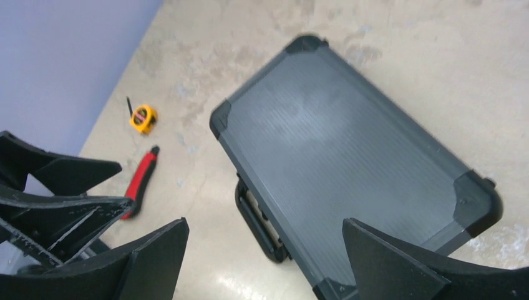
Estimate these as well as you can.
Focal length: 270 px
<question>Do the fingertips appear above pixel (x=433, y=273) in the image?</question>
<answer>Yes.</answer>
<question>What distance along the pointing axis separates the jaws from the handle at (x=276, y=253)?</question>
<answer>10.5 cm.</answer>
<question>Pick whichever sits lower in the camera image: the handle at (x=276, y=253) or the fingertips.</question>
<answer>The handle at (x=276, y=253).</answer>
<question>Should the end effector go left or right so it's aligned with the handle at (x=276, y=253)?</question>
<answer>Right.</answer>
